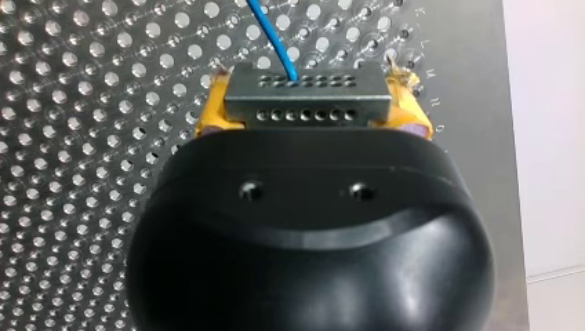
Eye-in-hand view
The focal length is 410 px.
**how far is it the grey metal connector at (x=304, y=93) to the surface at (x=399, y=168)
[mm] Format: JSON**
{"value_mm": 57}

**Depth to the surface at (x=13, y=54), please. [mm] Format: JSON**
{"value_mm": 271}

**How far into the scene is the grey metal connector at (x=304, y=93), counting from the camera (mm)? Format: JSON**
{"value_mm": 143}

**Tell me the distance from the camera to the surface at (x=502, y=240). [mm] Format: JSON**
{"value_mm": 333}

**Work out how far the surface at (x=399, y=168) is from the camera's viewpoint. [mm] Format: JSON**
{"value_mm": 97}

